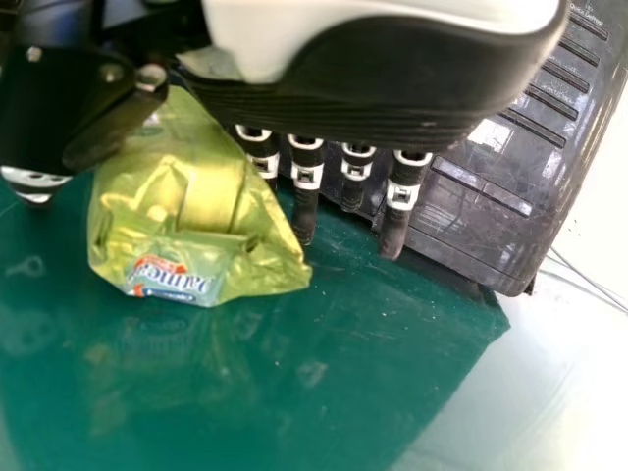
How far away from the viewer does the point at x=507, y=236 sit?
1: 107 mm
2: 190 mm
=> 2
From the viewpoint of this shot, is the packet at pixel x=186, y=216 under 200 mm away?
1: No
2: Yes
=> 2
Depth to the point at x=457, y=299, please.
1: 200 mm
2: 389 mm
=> 1
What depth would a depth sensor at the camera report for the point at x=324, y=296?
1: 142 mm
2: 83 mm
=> 1
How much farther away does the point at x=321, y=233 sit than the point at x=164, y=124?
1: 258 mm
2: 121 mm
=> 2
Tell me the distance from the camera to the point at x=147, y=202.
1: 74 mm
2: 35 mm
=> 1
